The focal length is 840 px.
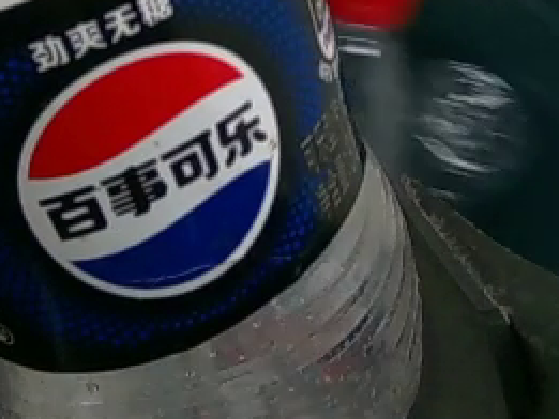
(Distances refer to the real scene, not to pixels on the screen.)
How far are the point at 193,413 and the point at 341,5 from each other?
0.19m

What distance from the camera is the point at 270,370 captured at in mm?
100

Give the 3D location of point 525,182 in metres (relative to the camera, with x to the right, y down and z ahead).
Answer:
(0.108, -0.012, 0.378)

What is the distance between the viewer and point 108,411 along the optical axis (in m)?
0.10

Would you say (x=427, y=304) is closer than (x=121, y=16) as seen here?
No

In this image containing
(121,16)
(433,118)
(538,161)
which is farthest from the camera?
(538,161)

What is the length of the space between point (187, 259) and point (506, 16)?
0.893ft

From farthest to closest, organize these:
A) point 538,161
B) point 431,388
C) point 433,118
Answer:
1. point 538,161
2. point 433,118
3. point 431,388

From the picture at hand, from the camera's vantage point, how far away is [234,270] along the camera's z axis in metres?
0.09

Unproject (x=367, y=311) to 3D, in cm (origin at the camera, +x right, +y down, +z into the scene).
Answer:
(1.1, 1.2, 10.6)

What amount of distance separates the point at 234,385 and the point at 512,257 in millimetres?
37

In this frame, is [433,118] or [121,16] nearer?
[121,16]

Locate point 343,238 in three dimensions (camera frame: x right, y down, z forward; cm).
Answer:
(0.7, 0.3, 10.1)

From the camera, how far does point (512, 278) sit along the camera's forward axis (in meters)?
0.10

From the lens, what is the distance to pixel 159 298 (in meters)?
0.09

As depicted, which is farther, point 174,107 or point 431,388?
point 431,388

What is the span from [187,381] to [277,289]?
0.01 meters

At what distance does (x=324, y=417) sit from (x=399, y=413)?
0.057 feet

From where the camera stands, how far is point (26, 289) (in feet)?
0.29

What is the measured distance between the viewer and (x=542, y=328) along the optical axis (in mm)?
85

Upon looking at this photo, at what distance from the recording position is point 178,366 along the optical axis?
9.5cm

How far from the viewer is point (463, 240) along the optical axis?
0.12 metres

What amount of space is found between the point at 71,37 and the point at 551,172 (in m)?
0.33
